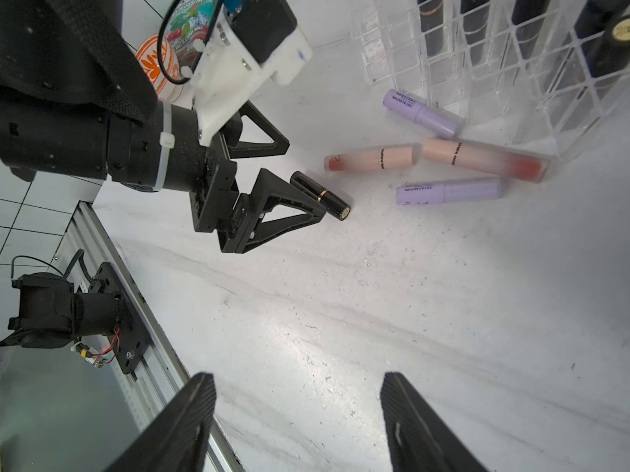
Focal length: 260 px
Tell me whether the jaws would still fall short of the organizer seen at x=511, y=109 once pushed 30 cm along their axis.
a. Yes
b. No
b.
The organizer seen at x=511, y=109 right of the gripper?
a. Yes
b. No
a.
